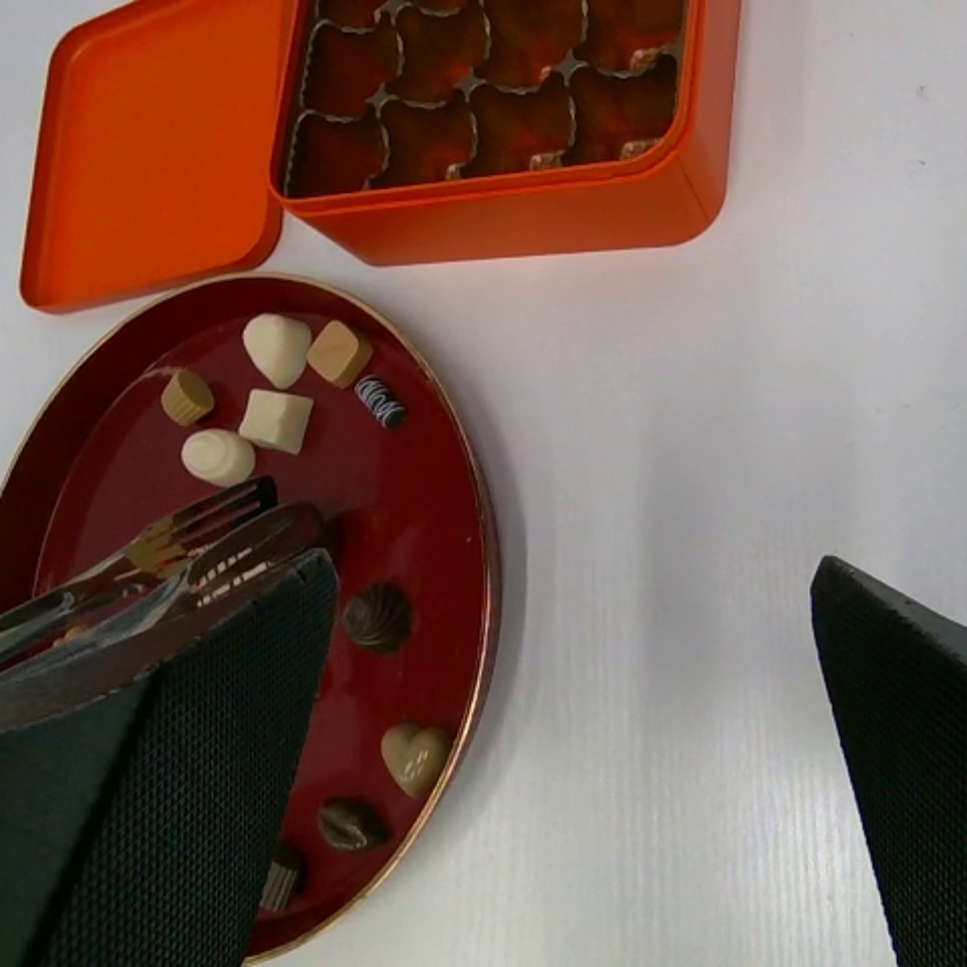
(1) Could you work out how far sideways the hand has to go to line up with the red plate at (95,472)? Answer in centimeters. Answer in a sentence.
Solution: The side-to-side move that centers the gripper on the red plate at (95,472) is 26.0 centimeters left.
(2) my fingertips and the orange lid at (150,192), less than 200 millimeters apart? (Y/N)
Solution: N
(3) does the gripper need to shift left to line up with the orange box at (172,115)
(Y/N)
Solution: Y
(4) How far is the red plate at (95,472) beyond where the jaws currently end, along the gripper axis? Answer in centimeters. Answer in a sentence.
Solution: The forward offset of the red plate at (95,472) from the gripper's fingertips along the gripper's pointing direction is 18.9 centimeters.
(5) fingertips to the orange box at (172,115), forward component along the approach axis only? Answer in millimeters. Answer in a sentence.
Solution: The axial distance from the jaws to the orange box at (172,115) is 366 millimeters.
